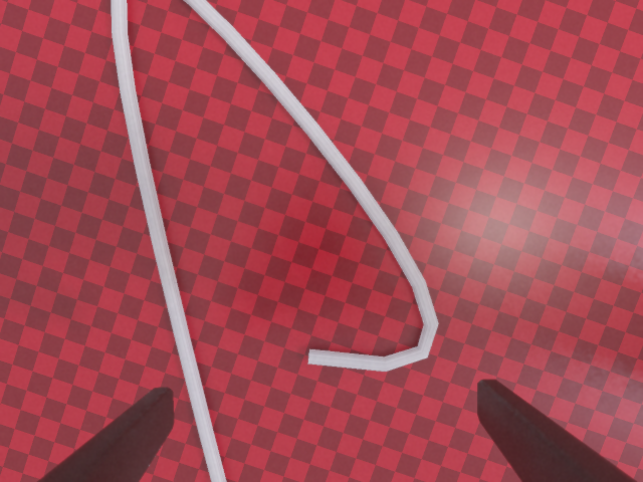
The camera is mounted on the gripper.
Camera distance of the spot at x=443, y=199? In m, please. Answer: 0.175 m
From this vantage point, how far off is the spot at x=328, y=406? In m, please. Answer: 0.181 m
Camera distance of the spot at x=98, y=271? In m, please. Answer: 0.178 m
Along the viewing direction, how far away is the spot at x=635, y=388? In m, please. Answer: 0.180 m
What's the distance to the spot at x=302, y=111 from the camera position? In m, please. Answer: 0.168 m
Guess how far the spot at x=426, y=388 is from the lens. In m, please. Answer: 0.180 m
Depth reading at the spot at x=449, y=331? In m, please. Answer: 0.179 m
